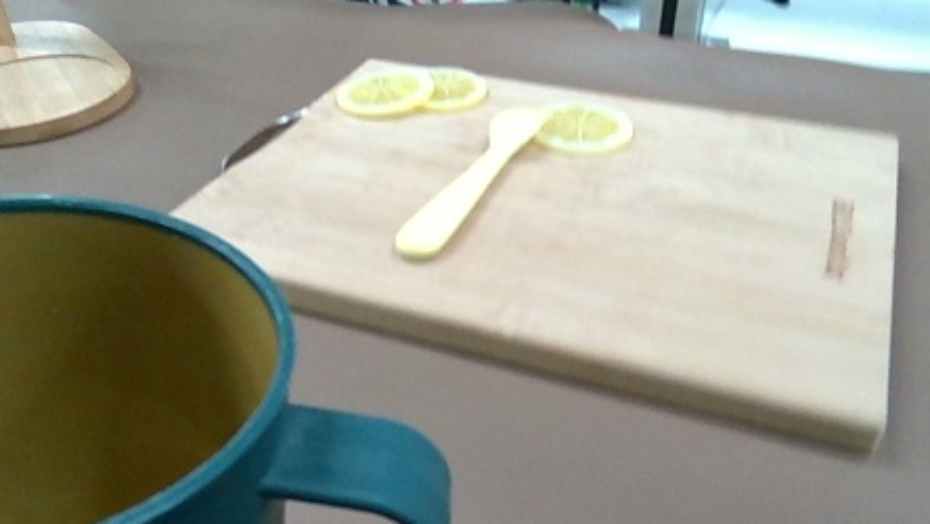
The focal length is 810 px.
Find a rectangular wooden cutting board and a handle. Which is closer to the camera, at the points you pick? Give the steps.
Rectangular wooden cutting board: at (706, 267), depth ~ 35.6 cm
Handle: at (338, 457), depth ~ 11.0 cm
Compare the depths: 11.0 < 35.6
Closer: handle
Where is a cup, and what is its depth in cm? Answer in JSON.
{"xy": [49, 447], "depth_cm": 14.9}
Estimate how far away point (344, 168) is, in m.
0.43
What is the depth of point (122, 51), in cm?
62.1
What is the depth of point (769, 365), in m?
0.31
